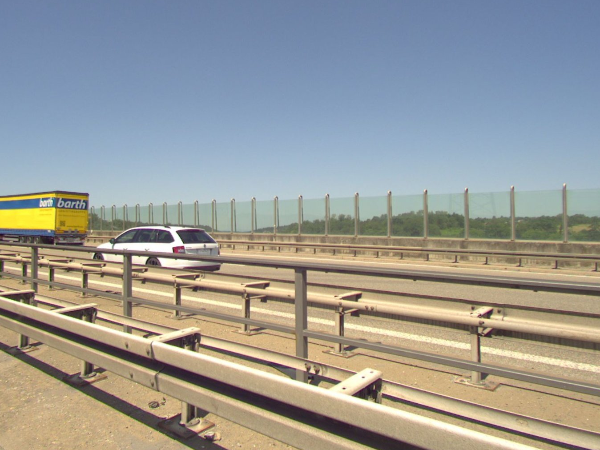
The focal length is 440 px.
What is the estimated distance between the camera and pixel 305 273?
8605 millimetres

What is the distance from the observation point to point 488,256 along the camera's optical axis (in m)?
21.1

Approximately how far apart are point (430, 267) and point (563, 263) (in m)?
5.37

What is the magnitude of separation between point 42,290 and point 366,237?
19442 millimetres

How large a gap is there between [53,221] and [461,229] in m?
26.4

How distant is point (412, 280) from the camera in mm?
14192

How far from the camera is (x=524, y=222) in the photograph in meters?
21.6

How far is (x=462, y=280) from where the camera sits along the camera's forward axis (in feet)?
49.0

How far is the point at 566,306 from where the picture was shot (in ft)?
31.9

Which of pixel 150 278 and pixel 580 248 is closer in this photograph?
pixel 150 278

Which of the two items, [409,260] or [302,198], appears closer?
[409,260]

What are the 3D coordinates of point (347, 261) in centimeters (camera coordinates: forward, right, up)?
(974, 100, -76)

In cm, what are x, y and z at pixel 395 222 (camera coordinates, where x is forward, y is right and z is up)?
(2490, 512, 13)

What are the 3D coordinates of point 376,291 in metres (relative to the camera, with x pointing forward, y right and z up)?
(11.12, 1.81, -1.57)

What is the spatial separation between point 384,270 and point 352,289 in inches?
299

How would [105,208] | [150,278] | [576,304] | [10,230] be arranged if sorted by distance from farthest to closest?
1. [10,230]
2. [105,208]
3. [576,304]
4. [150,278]

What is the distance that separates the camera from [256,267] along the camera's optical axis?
9.13 meters

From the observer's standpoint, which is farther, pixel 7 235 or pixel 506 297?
pixel 7 235

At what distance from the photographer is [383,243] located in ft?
82.7

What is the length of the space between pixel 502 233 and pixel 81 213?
2537 cm

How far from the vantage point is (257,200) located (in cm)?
3079

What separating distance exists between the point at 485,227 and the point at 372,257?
594 centimetres

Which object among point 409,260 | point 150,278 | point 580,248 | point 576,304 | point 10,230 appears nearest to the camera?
point 150,278
